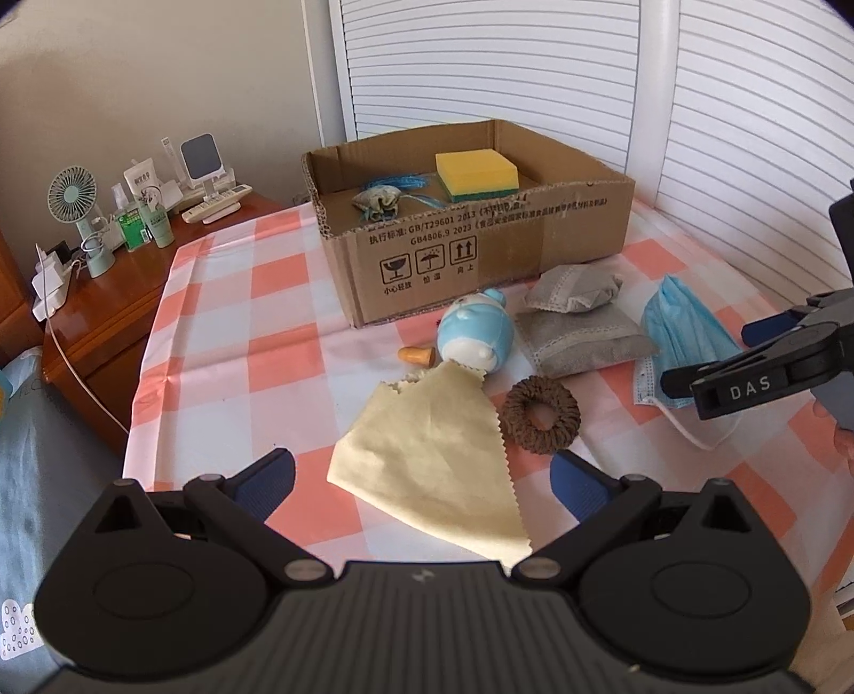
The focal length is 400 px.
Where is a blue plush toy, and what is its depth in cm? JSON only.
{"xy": [475, 337], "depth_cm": 21.4}
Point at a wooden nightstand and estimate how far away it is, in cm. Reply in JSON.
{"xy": [107, 299], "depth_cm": 45.7}
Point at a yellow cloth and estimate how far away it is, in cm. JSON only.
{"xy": [435, 459], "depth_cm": 19.2}
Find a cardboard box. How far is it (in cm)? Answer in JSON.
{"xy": [481, 251], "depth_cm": 26.5}
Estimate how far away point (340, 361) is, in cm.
26.0
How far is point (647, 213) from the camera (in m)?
0.383
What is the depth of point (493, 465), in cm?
19.0
